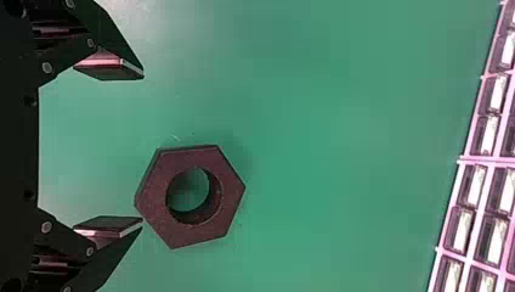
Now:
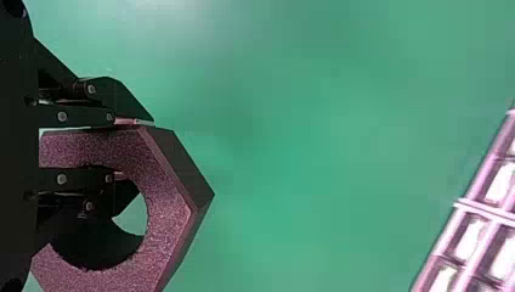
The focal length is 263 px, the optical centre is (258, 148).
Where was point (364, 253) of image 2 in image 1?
[395, 216]
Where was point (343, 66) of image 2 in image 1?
[347, 64]
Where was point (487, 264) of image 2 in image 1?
[493, 203]
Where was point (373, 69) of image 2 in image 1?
[370, 62]
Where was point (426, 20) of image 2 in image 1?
[401, 16]
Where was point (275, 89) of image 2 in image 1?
[301, 91]
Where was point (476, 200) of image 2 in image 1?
[473, 154]
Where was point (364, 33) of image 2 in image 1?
[358, 35]
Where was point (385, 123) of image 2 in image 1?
[388, 103]
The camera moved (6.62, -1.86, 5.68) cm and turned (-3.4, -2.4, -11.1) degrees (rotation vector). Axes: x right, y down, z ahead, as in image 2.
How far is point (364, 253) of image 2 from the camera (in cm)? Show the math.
In image 1: (395, 216)
Lens distortion: small
Without the rotation = (395, 216) rotated by (3.4, 2.4, 11.1) degrees = (392, 227)
Disparity in x = 392 - 364 = 28 px
Pixels from centre = 392 - 258 = 134 px
Depth = (focal length × move right - pixels from centre × move ahead) / disparity = (263 × 6.62 - 134 × 5.68) / 28 = (1741.06 - 761.12) / 28 = 979.94 / 28 = 35.0 cm
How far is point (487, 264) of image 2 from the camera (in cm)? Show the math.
In image 1: (493, 203)
Lens distortion: small
Without the rotation = (493, 203) rotated by (3.4, 2.4, 11.1) degrees = (495, 235)
Disparity in y = 235 - 264 = -29 px
Pixels from centre = 235 - 148 = 87 px
Depth = (focal length × move down - pixels from centre × move ahead) / disparity = (263 × (-1.86) - 87 × 5.68) / (-29) = (-489.18 - 494.16) / (-29) = -983.34 / (-29) = 33.9 cm
